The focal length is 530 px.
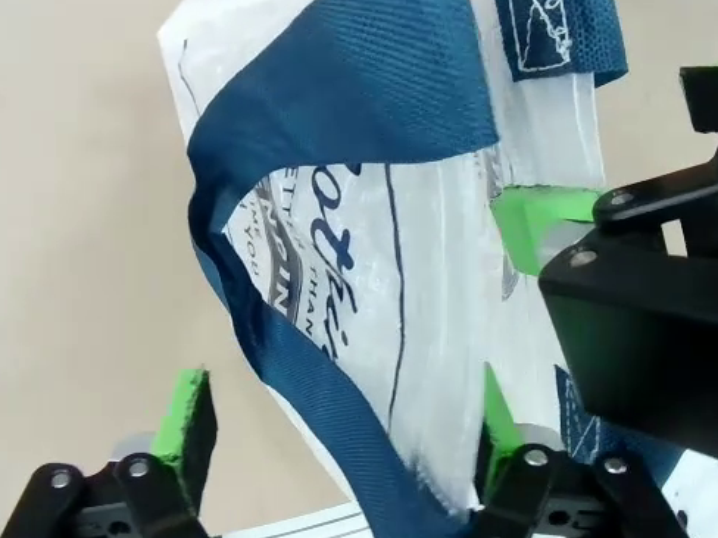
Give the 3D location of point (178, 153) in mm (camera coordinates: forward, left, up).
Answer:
(347, 124, 79)

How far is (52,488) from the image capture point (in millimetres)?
89

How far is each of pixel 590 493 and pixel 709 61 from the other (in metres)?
0.509

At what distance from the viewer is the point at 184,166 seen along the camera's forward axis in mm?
350

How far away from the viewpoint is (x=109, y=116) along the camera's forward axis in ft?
1.080

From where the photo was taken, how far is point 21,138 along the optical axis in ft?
1.043

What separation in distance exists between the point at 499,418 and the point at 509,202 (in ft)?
0.165

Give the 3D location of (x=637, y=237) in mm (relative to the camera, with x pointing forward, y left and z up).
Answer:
(81, -47, 5)

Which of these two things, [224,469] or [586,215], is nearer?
[586,215]

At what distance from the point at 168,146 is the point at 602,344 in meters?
0.329

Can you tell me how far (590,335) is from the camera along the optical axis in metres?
0.080

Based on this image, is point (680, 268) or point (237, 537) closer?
point (680, 268)

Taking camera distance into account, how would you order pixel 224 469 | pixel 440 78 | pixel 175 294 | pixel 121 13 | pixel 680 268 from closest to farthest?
pixel 680 268, pixel 440 78, pixel 121 13, pixel 175 294, pixel 224 469

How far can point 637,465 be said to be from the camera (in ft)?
0.311

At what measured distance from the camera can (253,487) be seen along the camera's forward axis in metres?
0.430

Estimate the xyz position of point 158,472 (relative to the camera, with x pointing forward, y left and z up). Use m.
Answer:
(0.096, 0.040, -0.041)

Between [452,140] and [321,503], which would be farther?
[321,503]

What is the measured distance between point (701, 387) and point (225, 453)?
0.406m

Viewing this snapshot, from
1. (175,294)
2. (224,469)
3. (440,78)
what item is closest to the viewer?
(440,78)

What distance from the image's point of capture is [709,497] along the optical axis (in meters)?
0.536

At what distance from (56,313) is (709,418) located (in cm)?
40.1

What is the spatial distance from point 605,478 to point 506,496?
0.072 feet

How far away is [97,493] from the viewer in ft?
0.305
